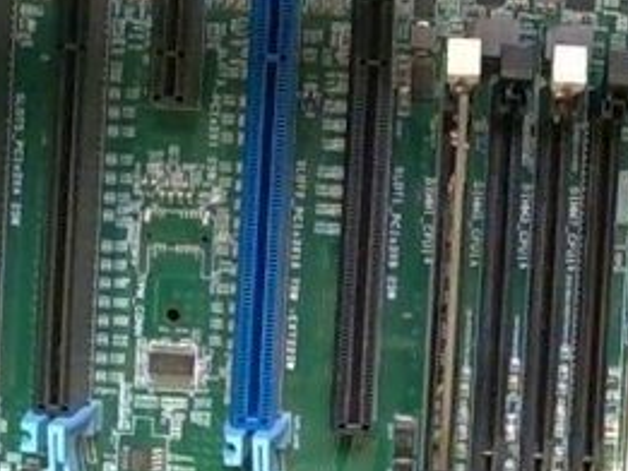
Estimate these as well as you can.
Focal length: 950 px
The range from the camera to the point at column 273, row 186 is 19 cm.
The estimated depth of the point at column 32, row 359 from the camera is 21 cm.
The depth of the point at column 229, row 392 is 21 cm.
Relative to the camera, the point at column 128, row 277 sits at a depth of 21 cm.
Looking through the camera, the point at column 145, row 56 is about 20 cm away.
